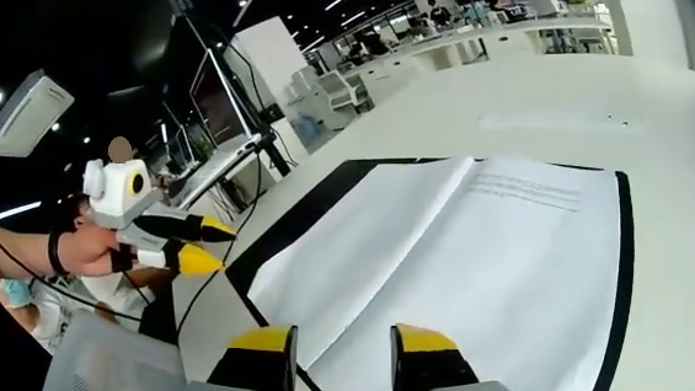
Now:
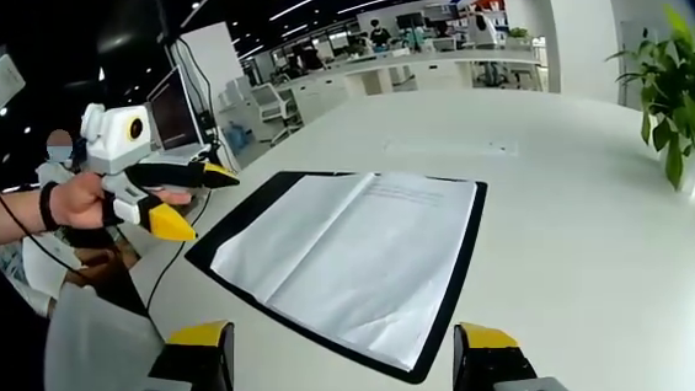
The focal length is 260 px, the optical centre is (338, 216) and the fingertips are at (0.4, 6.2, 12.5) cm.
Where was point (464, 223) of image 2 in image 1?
[616, 236]
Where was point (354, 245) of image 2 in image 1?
[464, 266]
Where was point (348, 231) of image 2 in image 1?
[452, 245]
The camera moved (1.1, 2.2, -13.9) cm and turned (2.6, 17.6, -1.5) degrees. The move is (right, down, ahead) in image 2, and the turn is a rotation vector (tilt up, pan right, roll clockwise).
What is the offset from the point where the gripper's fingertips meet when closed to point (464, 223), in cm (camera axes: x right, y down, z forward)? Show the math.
Match in image 1: (616, 236)
Lens distortion: too large to triangulate
Estimated depth ≈ 31.2 cm
Right of the camera ≈ 16.4 cm
Down from the camera ≈ 0.9 cm
From the fingertips = (right, down, depth) − fingertips = (16.4, 0.9, 31.2) − (0.4, 6.2, 12.5) = (16.0, -5.3, 18.7) cm
Between the fingers? no
